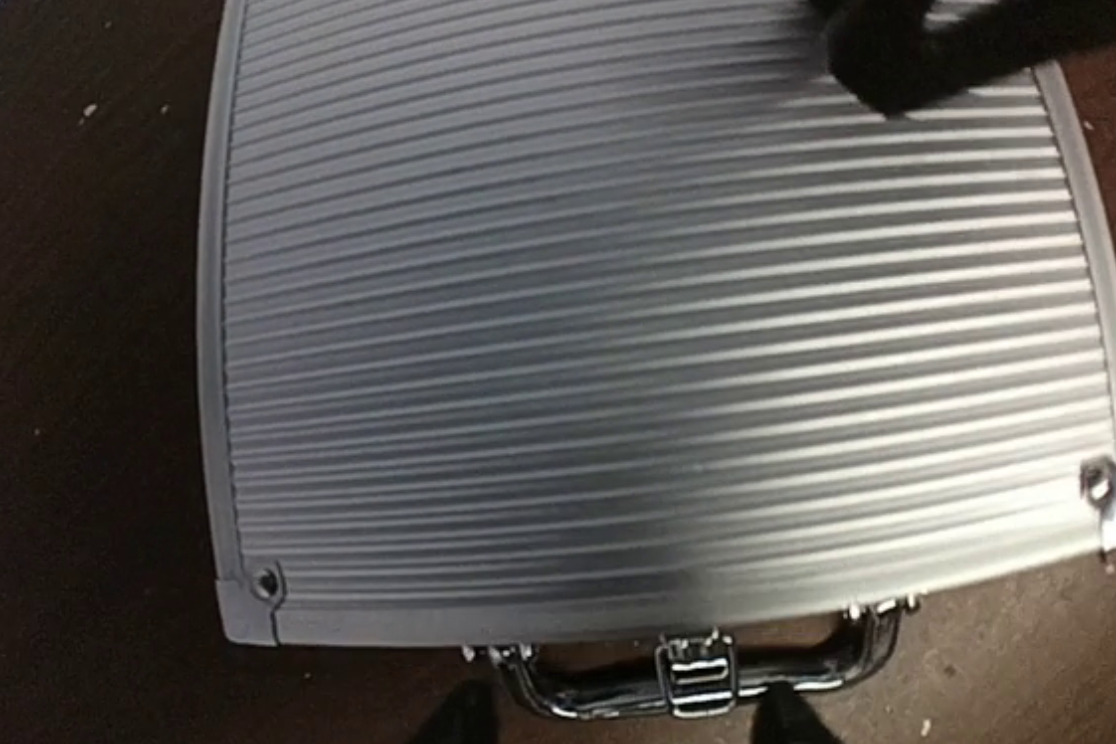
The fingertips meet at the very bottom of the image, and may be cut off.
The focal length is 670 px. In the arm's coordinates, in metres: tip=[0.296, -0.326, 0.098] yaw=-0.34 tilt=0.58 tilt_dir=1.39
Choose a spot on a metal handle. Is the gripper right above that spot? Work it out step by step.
Metal handle: at (703, 675)
Spot straight below the gripper: (657, 603)
Offset right in the image ≈ 0.013 m
Offset up in the image ≈ -0.019 m
Image right, in the arm's axes = (cos(yaw), sin(yaw)) = (cos(-0.34), sin(-0.34)) = (0.943, -0.333)
Image up, in the arm's axes = (-sin(yaw), cos(yaw)) = (0.333, 0.943)
Move = offset right × image right + offset up × image up = 0.013 × (0.943, -0.333) + (-0.019) × (0.333, 0.943) = (0.006, -0.022) m
New position = tip + move = (0.296, -0.326) + (0.006, -0.022) = (0.302, -0.348) m
Distance to move = √(0.006² + (-0.022)²) = 0.023 m
Lined up (within 0.02 m)? 0.023 ≥ 0.02, so no
